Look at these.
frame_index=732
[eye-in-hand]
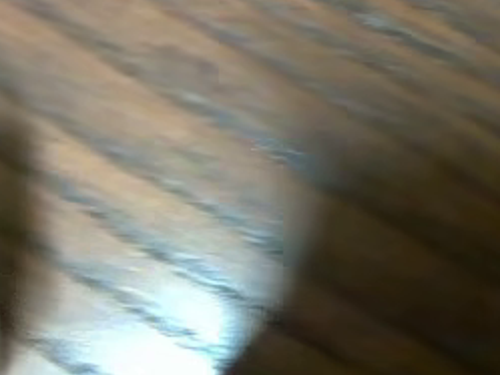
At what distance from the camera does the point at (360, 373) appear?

9.6 cm

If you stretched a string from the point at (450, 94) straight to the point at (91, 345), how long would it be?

6.8 cm

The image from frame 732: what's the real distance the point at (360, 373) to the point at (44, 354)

5.1 cm

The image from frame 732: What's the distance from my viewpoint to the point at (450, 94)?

9.2 cm

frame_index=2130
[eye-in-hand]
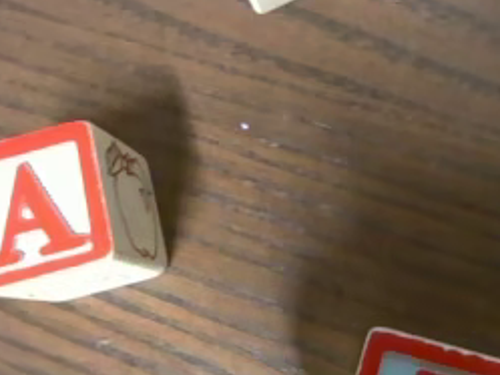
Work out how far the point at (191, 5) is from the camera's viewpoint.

16.9 cm

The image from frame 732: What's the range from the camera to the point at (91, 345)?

10.6 cm

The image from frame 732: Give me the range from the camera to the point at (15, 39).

10.7 cm

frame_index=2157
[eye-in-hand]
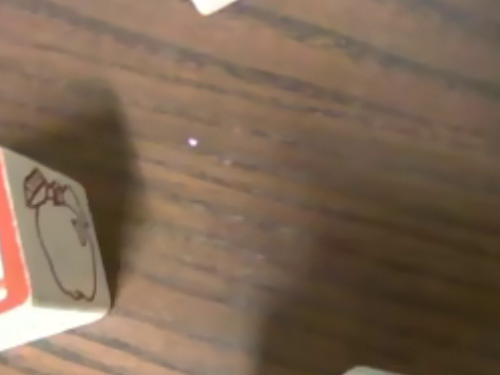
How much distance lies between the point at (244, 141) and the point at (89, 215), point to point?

3.5 cm

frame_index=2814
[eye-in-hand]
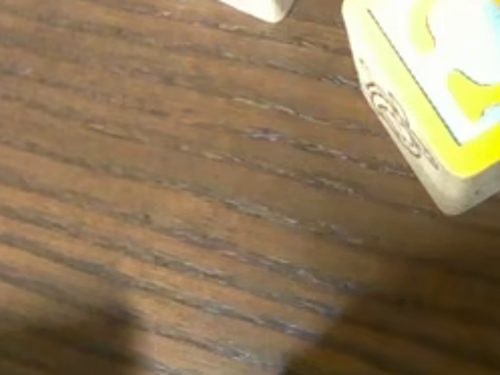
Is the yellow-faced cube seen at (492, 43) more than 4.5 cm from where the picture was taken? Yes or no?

Yes

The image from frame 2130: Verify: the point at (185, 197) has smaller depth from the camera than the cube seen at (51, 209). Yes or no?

No

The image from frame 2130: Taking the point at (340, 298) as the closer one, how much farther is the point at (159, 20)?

2.6 cm

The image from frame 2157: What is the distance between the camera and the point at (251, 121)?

13.9 cm

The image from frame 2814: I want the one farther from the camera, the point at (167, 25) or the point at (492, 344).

The point at (167, 25)

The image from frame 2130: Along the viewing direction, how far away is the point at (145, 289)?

15.5 cm

